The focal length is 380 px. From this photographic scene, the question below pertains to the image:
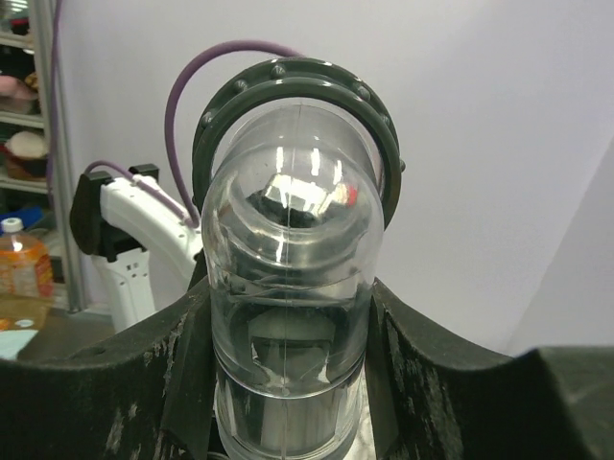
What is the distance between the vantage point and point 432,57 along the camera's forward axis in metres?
0.650

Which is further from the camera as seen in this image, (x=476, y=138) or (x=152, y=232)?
(x=476, y=138)

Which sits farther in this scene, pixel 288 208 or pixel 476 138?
pixel 476 138

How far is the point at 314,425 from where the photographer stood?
0.107 metres

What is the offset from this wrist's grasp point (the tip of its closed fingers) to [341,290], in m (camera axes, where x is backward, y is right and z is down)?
(0.054, 0.014, -0.005)

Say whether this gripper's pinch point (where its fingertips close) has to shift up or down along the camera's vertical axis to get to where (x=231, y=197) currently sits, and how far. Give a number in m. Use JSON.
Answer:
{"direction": "up", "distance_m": 0.028}

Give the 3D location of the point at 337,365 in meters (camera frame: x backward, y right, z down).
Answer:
(-0.102, 0.008, 0.036)

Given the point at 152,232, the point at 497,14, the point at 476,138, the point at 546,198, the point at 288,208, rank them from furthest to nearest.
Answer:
the point at 546,198, the point at 476,138, the point at 497,14, the point at 152,232, the point at 288,208

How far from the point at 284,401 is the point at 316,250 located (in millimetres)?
43

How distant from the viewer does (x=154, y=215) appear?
410 mm

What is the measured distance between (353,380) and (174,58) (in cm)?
68.2

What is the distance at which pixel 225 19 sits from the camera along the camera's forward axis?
62.1cm

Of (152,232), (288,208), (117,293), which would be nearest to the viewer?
(288,208)

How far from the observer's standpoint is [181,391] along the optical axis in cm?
9.0

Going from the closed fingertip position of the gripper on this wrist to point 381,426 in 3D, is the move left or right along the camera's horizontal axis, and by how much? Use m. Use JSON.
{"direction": "right", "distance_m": 0.026}

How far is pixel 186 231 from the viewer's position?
1.301 feet

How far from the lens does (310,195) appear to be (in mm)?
89

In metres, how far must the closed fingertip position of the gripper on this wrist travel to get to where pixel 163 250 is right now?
0.297

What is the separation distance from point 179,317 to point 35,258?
0.881 metres

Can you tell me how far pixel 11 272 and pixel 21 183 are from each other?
176.0 centimetres

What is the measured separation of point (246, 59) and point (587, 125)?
648mm

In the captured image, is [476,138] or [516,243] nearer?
[476,138]

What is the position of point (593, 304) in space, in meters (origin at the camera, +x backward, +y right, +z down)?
(-0.723, 0.552, 0.140)

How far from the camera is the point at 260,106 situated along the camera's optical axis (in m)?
0.109

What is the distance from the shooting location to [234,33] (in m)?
0.630

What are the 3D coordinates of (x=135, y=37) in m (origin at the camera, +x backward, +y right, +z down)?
(-0.631, -0.295, -0.329)

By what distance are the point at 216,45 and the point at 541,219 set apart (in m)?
0.732
